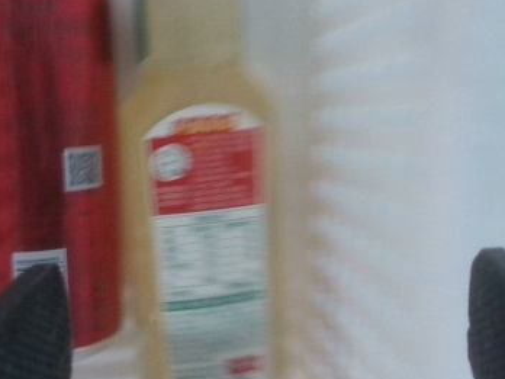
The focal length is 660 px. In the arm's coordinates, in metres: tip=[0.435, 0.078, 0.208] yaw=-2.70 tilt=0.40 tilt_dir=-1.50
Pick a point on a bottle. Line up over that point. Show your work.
Bottle: at (196, 122)
Going straight down, the gripper lands at: (214, 226)
Gap right in the image ≈ -0.006 m
Gap up in the image ≈ 0.039 m
Image right, in the arm's axes = (cos(yaw), sin(yaw)) = (cos(-2.70), sin(-2.70)) = (-0.904, -0.427)
Image up, in the arm's axes = (-sin(yaw), cos(yaw)) = (0.427, -0.904)
Move = gap right × image right + gap up × image up = -0.006 × (-0.904, -0.427) + 0.039 × (0.427, -0.904) = (0.022, -0.033) m
Target = tip + move = (0.435, 0.078) + (0.022, -0.033) = (0.457, 0.045) m
Distance to move = √(0.022² + (-0.033)²) = 0.040 m
Already lined up (within 0.02 m)? 0.040 ≥ 0.02, so no
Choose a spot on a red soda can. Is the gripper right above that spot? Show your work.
Red soda can: at (35, 18)
Going straight down, the gripper lands at: (214, 226)
Gap right in the image ≈ -0.061 m
Gap up in the image ≈ 0.077 m
Image right, in the arm's axes = (cos(yaw), sin(yaw)) = (cos(-2.70), sin(-2.70)) = (-0.904, -0.427)
Image up, in the arm's axes = (-sin(yaw), cos(yaw)) = (0.427, -0.904)
Move = gap right × image right + gap up × image up = -0.061 × (-0.904, -0.427) + 0.077 × (0.427, -0.904) = (0.088, -0.044) m
Target = tip + move = (0.435, 0.078) + (0.088, -0.044) = (0.523, 0.034) m
Distance to move = √(0.088² + (-0.044)²) = 0.098 m
Lined up (within 0.02 m)? 0.098 ≥ 0.02, so no
